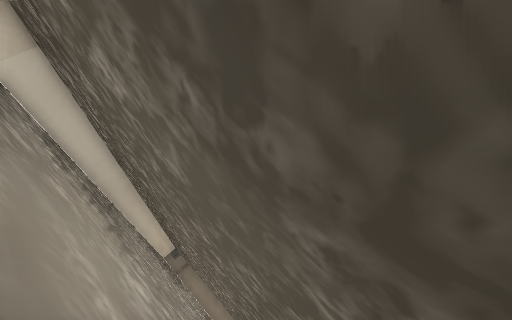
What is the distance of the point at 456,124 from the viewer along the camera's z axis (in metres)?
0.067

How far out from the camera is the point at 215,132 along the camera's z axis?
0.182 metres

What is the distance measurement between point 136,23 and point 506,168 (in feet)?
0.611

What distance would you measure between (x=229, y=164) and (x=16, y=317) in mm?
128

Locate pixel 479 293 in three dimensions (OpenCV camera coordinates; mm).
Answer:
(73, 44, 94)

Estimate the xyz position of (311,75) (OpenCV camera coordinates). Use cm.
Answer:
(1.8, -2.7, 9.1)

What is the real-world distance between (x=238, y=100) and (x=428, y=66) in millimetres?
86

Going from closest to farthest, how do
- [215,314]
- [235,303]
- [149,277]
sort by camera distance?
[149,277] < [235,303] < [215,314]

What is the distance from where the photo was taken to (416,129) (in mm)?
75

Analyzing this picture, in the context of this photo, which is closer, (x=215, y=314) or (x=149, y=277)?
(x=149, y=277)

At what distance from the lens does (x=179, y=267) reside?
234.7cm

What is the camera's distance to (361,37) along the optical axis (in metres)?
0.071

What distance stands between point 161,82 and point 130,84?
86 millimetres

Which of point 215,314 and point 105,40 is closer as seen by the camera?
point 105,40

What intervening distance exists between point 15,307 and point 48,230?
0.392ft

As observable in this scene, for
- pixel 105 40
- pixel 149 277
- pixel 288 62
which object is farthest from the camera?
pixel 149 277

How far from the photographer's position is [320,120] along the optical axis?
0.101 meters

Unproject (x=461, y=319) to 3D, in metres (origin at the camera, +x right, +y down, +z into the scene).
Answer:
(0.078, 0.061, 0.109)

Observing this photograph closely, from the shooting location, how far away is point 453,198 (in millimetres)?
79

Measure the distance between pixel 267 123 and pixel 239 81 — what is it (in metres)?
0.022

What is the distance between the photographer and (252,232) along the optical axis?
0.260m

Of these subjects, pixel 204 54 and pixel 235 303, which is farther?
pixel 235 303

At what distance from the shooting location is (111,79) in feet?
1.039
